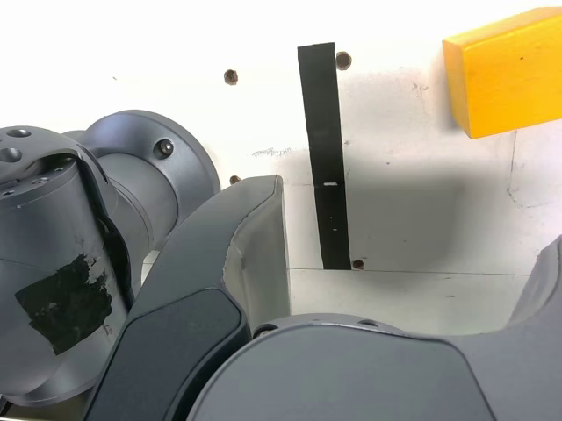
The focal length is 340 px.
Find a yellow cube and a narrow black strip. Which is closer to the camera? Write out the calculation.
Yellow cube: pixel (506, 70), depth: about 13.4 cm
Narrow black strip: pixel (322, 150), depth: about 20.9 cm
Compare the depths: 13.4 < 20.9
Closer: yellow cube
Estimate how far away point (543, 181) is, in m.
0.190
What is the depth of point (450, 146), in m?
0.191
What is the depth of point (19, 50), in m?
0.219
